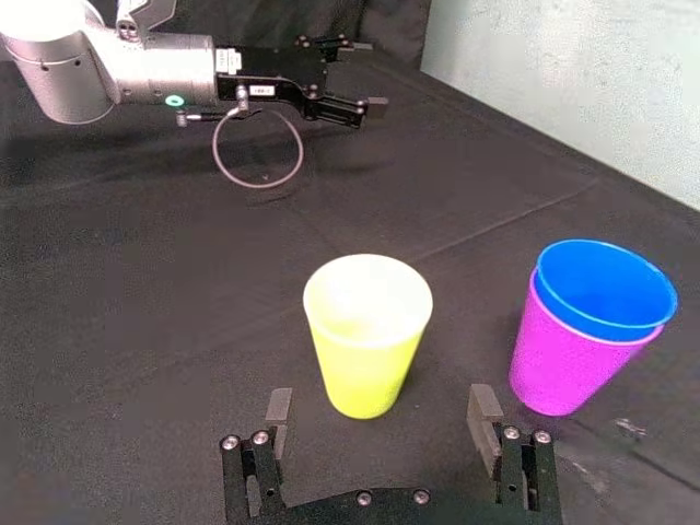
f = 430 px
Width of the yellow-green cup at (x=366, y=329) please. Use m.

0.058

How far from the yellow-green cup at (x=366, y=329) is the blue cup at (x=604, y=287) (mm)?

138

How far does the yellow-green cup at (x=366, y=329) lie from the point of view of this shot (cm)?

25.6

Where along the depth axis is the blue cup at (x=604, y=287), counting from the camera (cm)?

24.4

